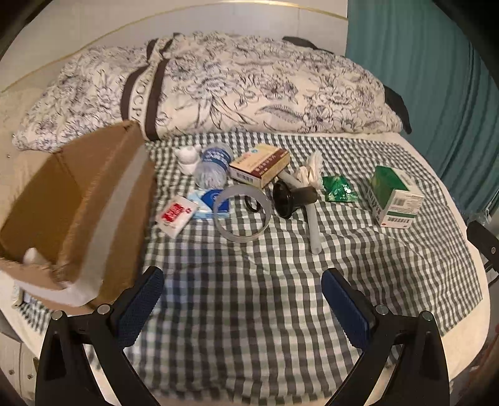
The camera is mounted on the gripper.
**In a left-right mirrored copy of this photo, which side shows the green packet located at (338, 189), left or right?**
Left.

**From the camera's viewpoint, should the blue pack located at (209, 200) be moved right or left to close the sideways gap to the white tube located at (313, 225)?**
Right.

**Should a rope on the green packet located at (338, 189) be pulled leftwards to centre it in the frame?**
Yes.

**Compared with panning right, does panning the camera left carry more or less chance of the green-white box located at (394, 195) blocking the middle of the view?**
Less.

